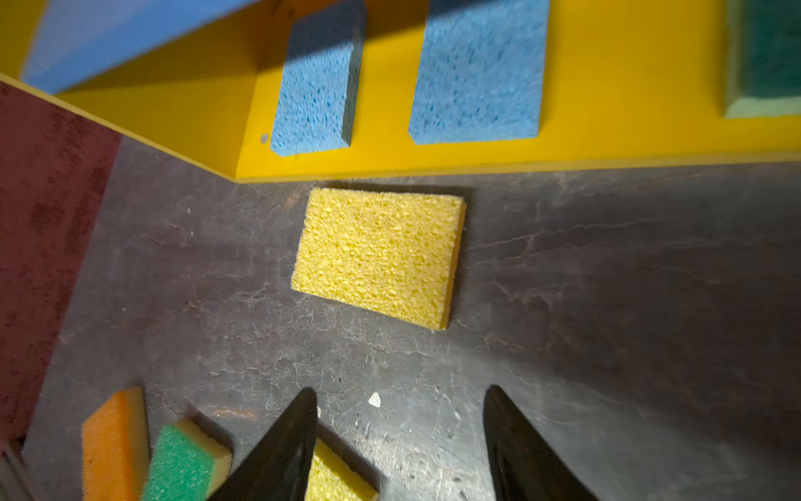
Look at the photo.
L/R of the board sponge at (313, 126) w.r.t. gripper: Left.
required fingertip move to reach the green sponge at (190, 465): Left 0.155 meters, then down 0.152 meters, then forward 0.060 meters.
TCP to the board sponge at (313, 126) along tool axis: 0.174 meters.
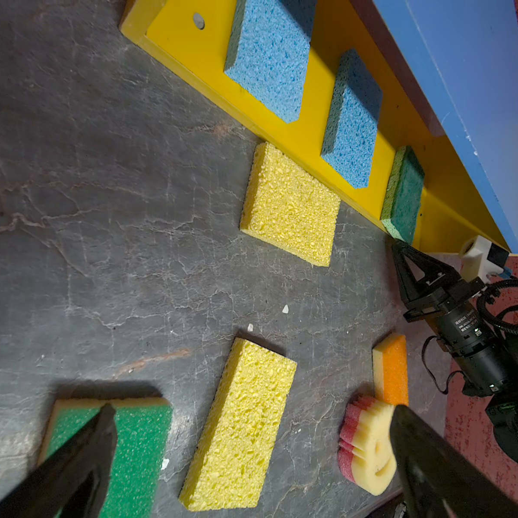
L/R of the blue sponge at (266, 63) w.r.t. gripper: Right.
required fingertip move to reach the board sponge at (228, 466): Left 0.018 meters, then down 0.158 meters, then forward 0.078 meters.
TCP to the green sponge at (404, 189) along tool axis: 0.342 meters.
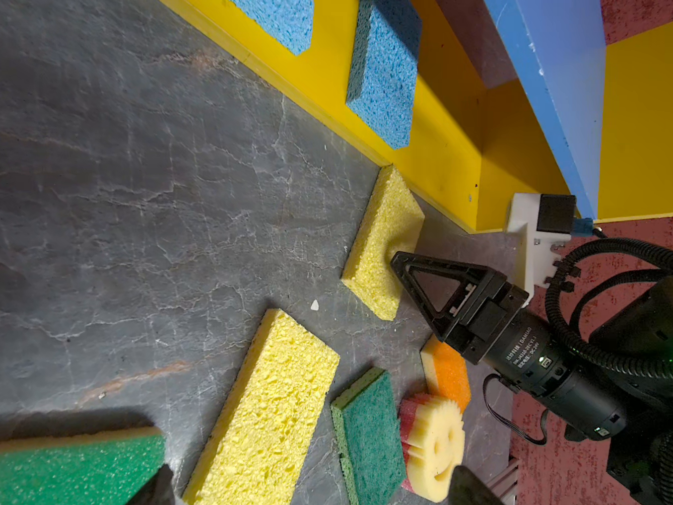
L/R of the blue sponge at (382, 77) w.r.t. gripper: Right.
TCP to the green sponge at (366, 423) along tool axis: 0.155 meters.
